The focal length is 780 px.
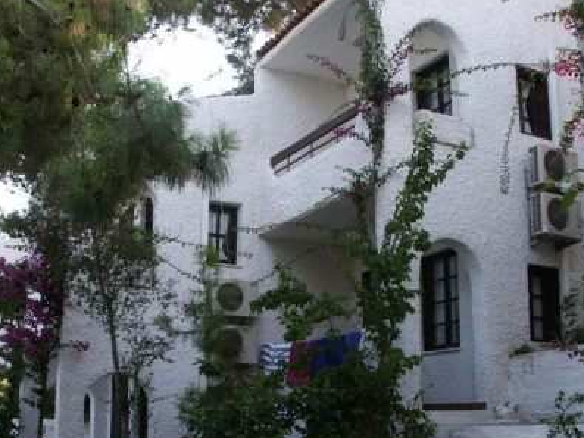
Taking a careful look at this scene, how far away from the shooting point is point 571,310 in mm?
10447

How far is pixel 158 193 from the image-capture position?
479 inches

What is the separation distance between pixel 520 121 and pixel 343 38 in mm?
3045

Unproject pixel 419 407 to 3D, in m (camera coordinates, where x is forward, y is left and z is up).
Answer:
(9.07, -1.49, -2.21)

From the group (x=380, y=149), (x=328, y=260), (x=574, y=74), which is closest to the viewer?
(x=574, y=74)

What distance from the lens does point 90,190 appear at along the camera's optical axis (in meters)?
8.80

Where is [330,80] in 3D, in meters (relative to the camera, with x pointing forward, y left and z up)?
(14.38, -0.69, 2.50)

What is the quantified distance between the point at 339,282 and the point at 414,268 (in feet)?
12.1

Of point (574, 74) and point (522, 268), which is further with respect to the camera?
point (522, 268)

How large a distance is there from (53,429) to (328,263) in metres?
5.25

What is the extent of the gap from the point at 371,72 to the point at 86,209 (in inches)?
157

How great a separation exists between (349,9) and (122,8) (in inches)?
210

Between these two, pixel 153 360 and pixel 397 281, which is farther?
pixel 153 360

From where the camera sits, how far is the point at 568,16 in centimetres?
793

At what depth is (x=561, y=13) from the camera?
7945 mm

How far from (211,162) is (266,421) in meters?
3.02

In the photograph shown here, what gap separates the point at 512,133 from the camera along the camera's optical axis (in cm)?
1104

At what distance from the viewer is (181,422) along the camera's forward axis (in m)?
10.3

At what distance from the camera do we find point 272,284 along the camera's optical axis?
12.6 meters

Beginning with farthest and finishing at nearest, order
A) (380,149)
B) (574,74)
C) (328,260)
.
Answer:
(328,260), (380,149), (574,74)

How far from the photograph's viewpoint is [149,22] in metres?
7.94

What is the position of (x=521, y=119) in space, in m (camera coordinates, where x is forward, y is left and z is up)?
(11.43, -3.28, 1.41)

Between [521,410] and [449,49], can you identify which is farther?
[449,49]
